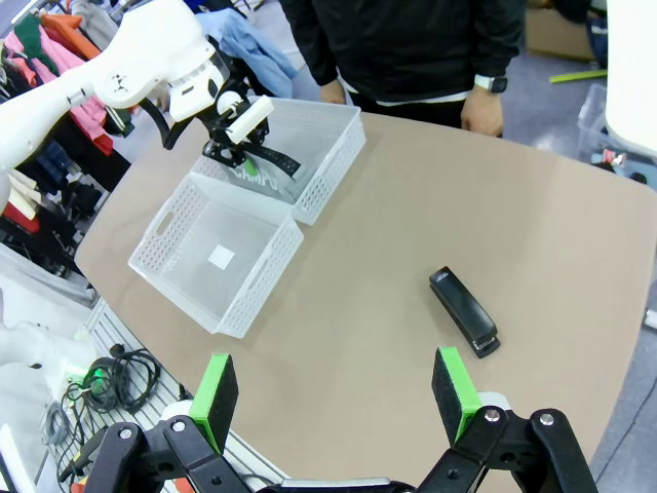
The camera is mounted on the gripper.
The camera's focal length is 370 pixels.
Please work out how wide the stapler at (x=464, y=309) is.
3.6cm

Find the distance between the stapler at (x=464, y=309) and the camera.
40.6cm

